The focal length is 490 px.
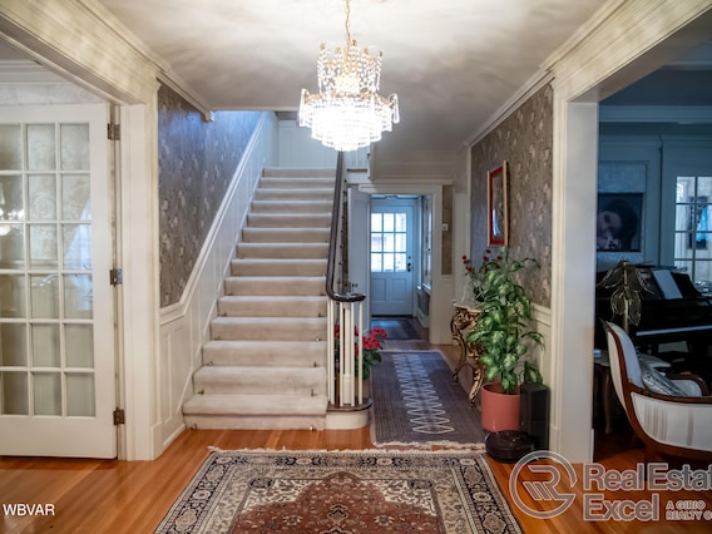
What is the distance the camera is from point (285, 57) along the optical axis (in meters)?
3.05

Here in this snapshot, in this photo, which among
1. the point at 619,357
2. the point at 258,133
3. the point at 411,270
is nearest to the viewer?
the point at 619,357

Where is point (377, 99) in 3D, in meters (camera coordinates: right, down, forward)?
(0.10, -0.79, 2.35)

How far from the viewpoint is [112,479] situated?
284 cm

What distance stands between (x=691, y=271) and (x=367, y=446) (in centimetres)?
446

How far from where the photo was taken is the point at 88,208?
308 cm

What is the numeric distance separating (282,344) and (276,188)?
115 inches

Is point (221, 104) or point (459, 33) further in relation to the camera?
point (221, 104)

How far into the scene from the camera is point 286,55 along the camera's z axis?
9.93 feet

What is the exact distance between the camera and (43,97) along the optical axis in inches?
125

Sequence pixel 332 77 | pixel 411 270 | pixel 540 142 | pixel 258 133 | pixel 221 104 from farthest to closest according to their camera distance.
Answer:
pixel 411 270, pixel 258 133, pixel 221 104, pixel 540 142, pixel 332 77

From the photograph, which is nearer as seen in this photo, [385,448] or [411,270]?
[385,448]

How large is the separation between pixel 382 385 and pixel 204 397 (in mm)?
1727

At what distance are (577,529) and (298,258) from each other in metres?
3.63

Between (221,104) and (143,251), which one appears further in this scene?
(221,104)

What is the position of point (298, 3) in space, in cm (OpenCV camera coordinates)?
(-27, -125, 234)

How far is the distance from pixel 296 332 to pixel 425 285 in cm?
443

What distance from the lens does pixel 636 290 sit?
11.6 ft

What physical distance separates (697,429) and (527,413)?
902mm

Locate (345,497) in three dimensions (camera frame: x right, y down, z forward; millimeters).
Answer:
(-57, 1218, 2621)

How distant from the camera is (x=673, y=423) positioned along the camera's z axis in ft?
8.85

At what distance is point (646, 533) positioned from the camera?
232 cm

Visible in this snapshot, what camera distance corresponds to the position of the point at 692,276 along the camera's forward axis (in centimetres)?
555
